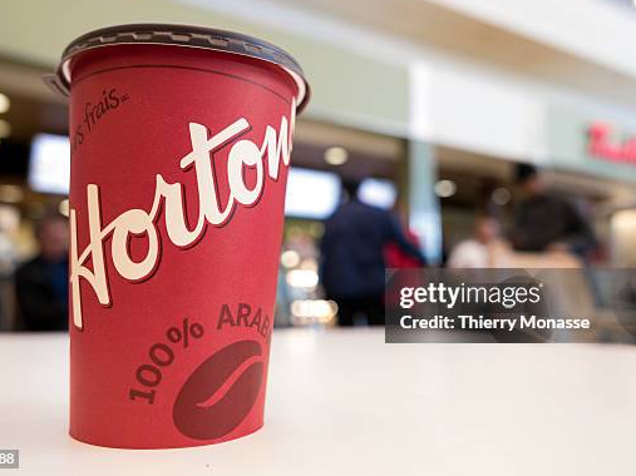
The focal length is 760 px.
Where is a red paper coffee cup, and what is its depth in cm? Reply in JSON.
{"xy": [174, 228], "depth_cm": 26.9}
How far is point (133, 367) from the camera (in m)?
0.270
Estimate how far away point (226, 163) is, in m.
0.272
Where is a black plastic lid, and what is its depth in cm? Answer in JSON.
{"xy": [180, 39], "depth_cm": 26.9}
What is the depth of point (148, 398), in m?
0.269
